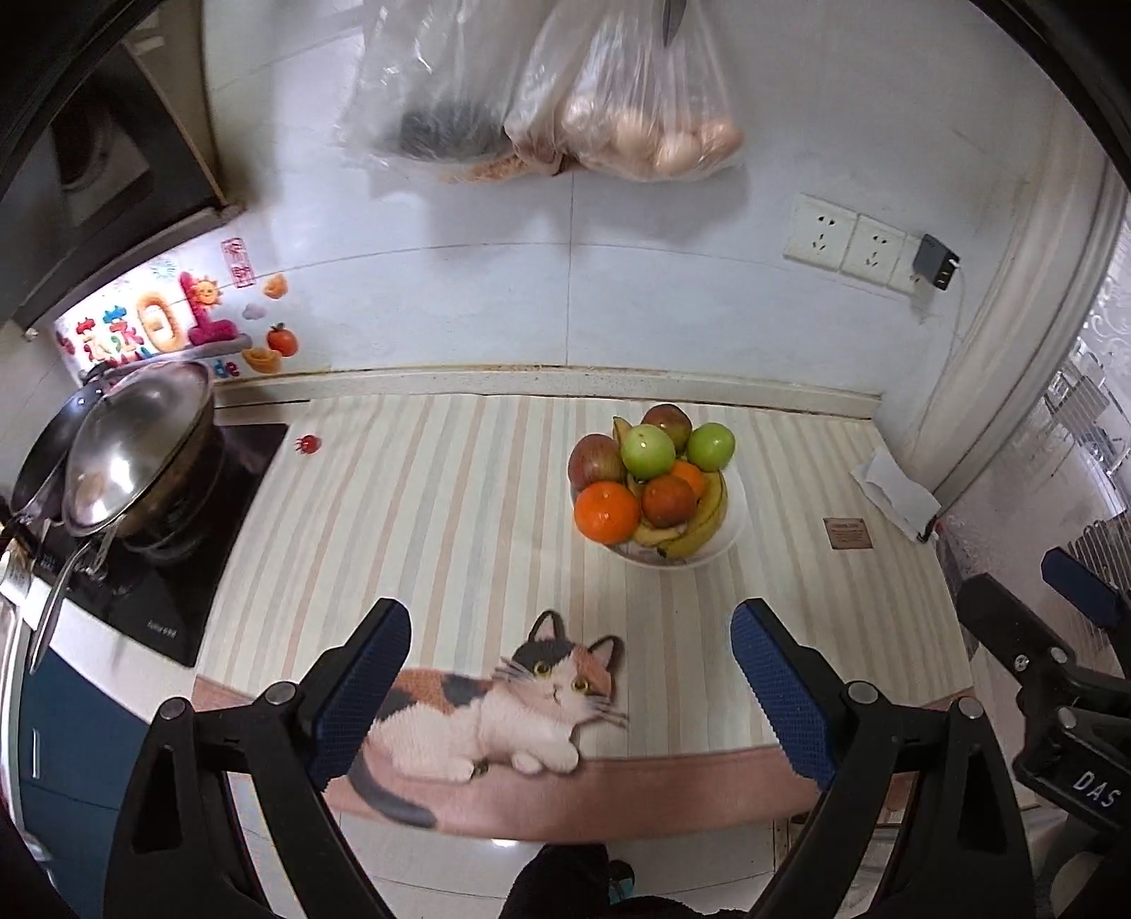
Q1. For someone facing the lens head-on, which arm, left or right, would have to reach across their body to touch the white plate at pixel <737, 498>?
A1. Right

Q2. Which way would you flick the small brown card at pixel <846, 532>, left or right from the camera's view, to shrink its gap to the orange at pixel <606, 510>?
A2. Left

Q3. If this image were projected onto a thin translucent screen, which side of the orange at pixel <606, 510> would the small brown card at pixel <846, 532> seem to be on, right or left, to someone standing behind the screen?
A3. Left

Q4. Pushing it away from the image centre, which direction does the white plate at pixel <737, 498> go: left or right?
A4. Right

